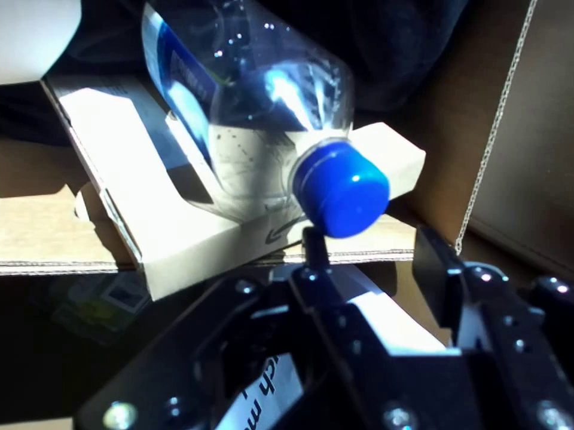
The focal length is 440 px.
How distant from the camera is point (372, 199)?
14.8cm

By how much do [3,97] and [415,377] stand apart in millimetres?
369

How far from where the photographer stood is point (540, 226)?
0.756ft

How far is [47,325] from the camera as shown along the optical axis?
457 mm

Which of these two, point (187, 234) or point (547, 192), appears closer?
point (187, 234)

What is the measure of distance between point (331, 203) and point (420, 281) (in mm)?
51

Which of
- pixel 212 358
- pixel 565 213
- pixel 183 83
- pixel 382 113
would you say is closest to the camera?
pixel 212 358

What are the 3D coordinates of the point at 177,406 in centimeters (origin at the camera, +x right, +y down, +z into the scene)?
(-2.0, 3.6, 8.2)

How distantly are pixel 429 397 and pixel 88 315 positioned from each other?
1.417 feet

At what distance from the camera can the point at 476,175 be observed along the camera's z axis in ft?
0.734

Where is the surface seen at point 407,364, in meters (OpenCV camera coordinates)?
(0.025, 0.031, 0.090)

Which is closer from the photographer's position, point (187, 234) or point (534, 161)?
point (187, 234)

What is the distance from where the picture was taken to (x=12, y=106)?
341mm

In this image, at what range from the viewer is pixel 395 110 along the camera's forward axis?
0.888 feet

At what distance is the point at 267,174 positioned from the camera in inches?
6.98

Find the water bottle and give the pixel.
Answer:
[273,107]

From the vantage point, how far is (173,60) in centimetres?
20.5
